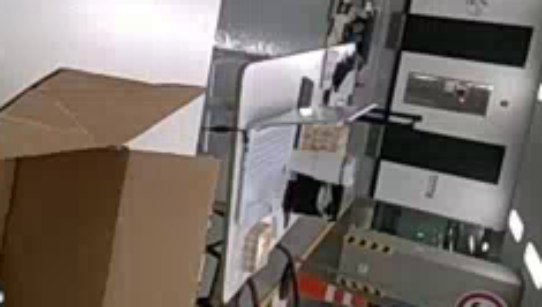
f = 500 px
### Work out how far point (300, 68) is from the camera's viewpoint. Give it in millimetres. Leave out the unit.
1419

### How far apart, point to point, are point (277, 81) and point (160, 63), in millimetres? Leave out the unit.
752

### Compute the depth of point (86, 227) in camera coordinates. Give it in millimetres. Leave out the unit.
343

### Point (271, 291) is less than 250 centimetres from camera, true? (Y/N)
N.

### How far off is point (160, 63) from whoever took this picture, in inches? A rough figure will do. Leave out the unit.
21

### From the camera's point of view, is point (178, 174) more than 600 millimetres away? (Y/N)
N.

